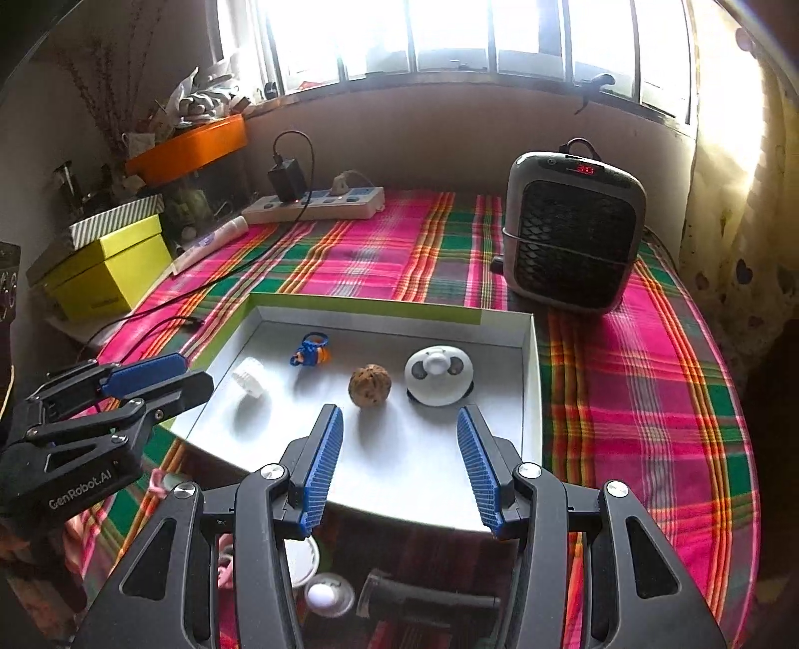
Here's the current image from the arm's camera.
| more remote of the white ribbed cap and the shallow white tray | the shallow white tray |
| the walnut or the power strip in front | the walnut |
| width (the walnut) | 2.7 cm |
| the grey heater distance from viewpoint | 19.6 cm |
